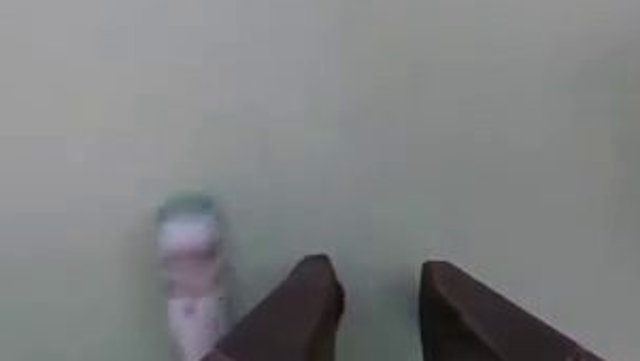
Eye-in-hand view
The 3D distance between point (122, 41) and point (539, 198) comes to 7.6 centimeters.
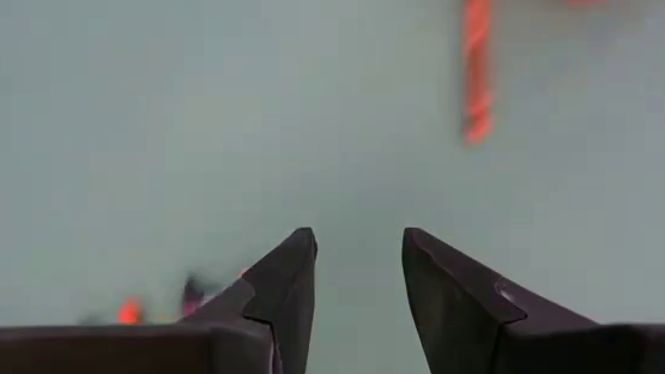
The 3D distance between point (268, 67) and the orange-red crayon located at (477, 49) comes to 12.8 centimeters.
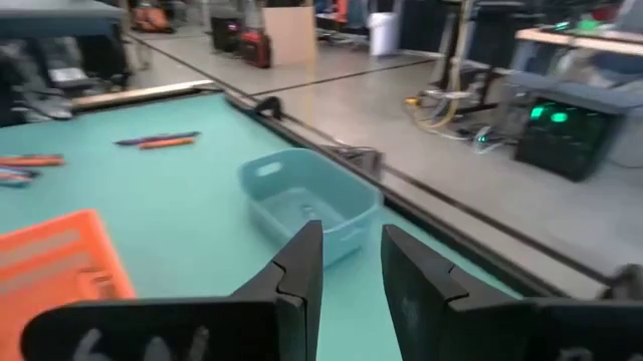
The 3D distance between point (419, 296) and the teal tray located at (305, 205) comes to 33.9 centimeters.
